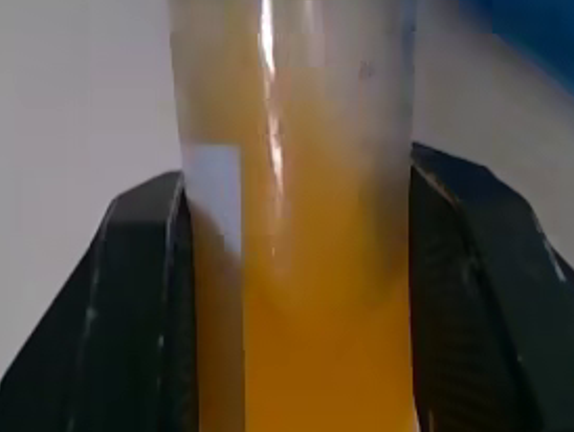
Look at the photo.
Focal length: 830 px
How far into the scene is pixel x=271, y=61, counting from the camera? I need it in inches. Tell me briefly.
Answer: That's 3.0 in.
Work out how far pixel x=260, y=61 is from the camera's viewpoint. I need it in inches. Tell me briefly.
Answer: I'd estimate 3.0 in.
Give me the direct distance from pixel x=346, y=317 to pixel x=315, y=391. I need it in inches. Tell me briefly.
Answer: They're about 0.3 in apart.
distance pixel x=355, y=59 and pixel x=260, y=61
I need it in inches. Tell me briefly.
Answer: Somewhere around 0.3 in.
